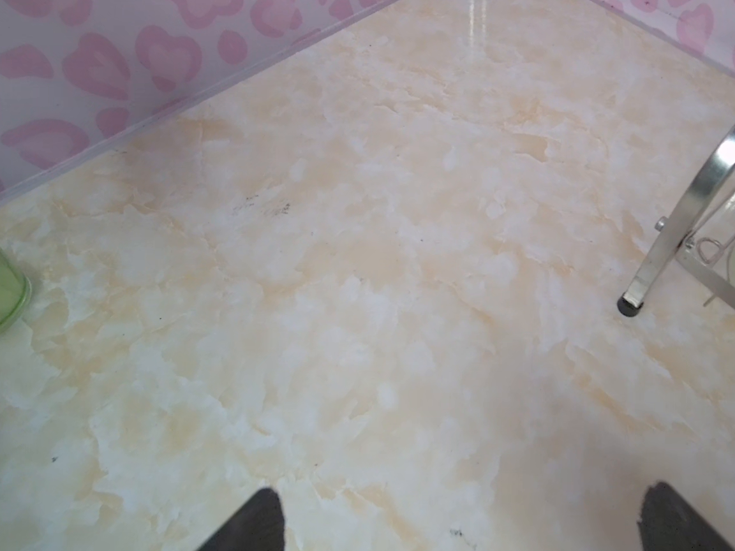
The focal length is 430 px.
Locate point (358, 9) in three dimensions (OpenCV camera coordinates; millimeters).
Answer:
(-8, -336, 586)

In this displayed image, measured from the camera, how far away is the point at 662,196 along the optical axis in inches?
12.53

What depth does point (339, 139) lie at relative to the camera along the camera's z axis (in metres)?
0.413

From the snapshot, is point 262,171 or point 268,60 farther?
point 268,60

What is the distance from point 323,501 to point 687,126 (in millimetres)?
422

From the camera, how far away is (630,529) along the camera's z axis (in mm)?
221

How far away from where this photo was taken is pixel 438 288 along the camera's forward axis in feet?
1.048

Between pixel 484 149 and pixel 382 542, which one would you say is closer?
pixel 382 542

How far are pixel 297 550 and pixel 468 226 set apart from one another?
23.4 cm

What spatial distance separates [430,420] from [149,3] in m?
0.465

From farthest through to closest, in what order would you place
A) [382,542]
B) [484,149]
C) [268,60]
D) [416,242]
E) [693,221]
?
[268,60], [484,149], [416,242], [382,542], [693,221]

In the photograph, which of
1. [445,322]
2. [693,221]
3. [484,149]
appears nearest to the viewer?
[693,221]

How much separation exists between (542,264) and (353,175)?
180mm

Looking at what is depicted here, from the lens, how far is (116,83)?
1.657ft

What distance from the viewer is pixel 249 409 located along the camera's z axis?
0.305 m

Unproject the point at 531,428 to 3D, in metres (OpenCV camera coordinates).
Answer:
(0.105, 0.092, 0.259)

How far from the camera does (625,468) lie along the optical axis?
23.5cm

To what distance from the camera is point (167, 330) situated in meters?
0.346

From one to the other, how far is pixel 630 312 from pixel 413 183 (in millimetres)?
201

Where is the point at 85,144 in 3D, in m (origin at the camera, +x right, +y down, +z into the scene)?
(-0.290, -0.131, 0.528)

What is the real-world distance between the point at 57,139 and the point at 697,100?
64.9 centimetres

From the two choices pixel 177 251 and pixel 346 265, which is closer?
pixel 346 265

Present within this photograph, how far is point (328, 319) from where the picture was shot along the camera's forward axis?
1.066 feet
